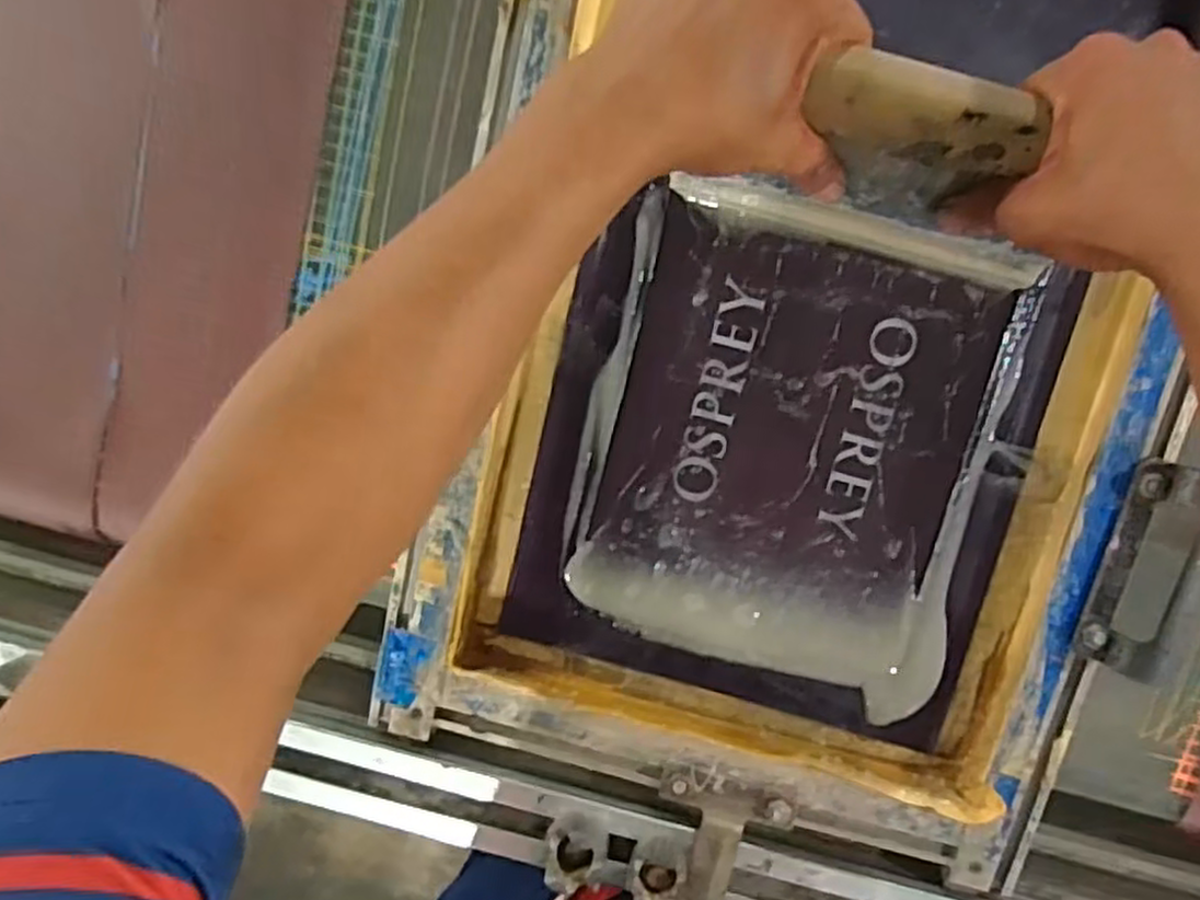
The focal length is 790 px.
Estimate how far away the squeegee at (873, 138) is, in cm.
37.9
